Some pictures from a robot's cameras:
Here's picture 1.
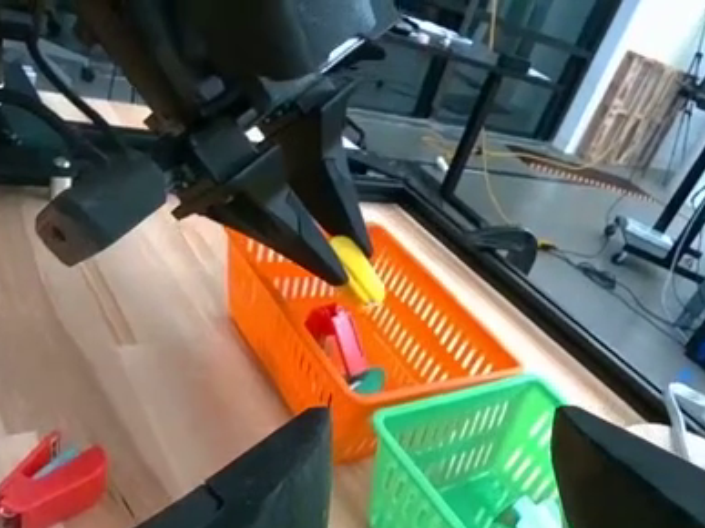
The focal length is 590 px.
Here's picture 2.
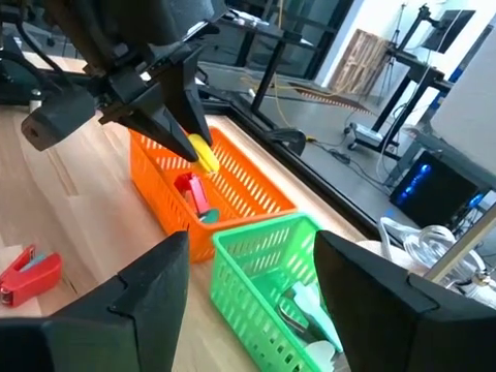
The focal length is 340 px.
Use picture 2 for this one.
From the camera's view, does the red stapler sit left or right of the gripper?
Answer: left
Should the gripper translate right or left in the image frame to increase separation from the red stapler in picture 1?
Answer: right
